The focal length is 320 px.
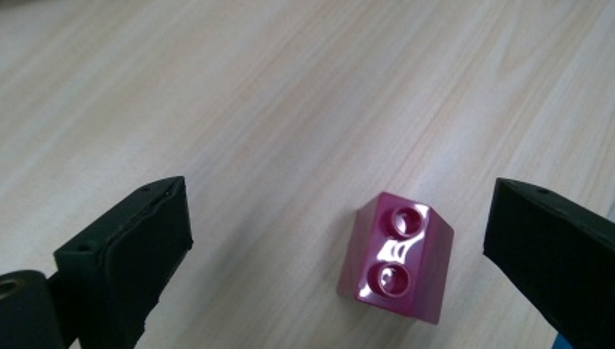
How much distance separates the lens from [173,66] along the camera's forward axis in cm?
13.5

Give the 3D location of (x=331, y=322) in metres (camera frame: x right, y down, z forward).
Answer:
(0.008, 0.051, 0.112)

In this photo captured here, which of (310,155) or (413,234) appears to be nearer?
(413,234)

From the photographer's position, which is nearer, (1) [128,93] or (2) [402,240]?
(2) [402,240]

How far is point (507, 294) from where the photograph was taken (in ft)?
0.389

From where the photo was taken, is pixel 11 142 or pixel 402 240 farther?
pixel 11 142

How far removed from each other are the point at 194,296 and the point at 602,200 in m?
0.164

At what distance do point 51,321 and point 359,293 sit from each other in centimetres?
6.6

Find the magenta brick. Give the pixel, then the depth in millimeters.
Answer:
(398, 258), 89 millimeters

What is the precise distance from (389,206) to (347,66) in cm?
7.5

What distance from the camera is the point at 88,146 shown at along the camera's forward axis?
0.403ft

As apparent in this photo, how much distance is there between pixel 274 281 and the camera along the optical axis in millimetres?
114

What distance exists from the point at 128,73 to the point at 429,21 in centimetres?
13.6

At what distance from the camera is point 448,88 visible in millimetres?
142

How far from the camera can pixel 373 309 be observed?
0.114 metres

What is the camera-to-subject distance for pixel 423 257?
0.300 ft

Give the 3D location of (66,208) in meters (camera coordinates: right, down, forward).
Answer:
(-0.087, 0.012, 0.116)

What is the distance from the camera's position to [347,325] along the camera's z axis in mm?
112
